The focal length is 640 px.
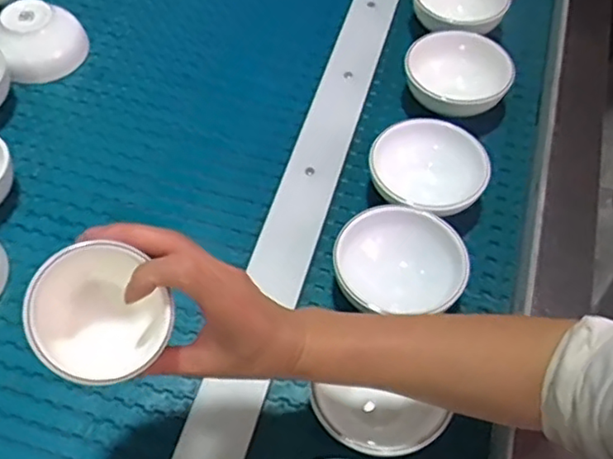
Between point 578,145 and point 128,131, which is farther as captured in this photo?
point 128,131

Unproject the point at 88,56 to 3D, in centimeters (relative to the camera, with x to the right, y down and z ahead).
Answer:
(-26.4, -20.7, 78.5)

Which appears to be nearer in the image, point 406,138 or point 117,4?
point 406,138

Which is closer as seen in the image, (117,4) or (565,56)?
(565,56)

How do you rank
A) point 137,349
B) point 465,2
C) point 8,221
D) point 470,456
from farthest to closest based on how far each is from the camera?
point 465,2
point 8,221
point 470,456
point 137,349

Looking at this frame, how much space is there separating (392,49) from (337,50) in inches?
2.61

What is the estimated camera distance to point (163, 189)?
672mm

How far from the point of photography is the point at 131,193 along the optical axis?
0.667 meters

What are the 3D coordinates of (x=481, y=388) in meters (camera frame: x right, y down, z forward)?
(0.113, 0.104, 0.412)

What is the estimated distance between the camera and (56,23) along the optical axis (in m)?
0.754

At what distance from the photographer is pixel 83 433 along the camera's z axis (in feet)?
1.704

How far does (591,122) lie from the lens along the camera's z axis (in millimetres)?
682

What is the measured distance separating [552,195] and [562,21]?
0.263 meters

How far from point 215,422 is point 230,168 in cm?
27.8

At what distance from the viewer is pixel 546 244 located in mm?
580

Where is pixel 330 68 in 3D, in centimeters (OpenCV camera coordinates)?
(2.8, -18.7, 77.2)

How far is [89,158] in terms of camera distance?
69.4cm

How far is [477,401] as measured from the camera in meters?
0.417

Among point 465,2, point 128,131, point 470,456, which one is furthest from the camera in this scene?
point 465,2

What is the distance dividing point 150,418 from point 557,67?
1.832 feet

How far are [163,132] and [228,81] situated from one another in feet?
0.348

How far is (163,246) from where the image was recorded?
36.5 cm

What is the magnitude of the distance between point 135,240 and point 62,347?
8.2 cm
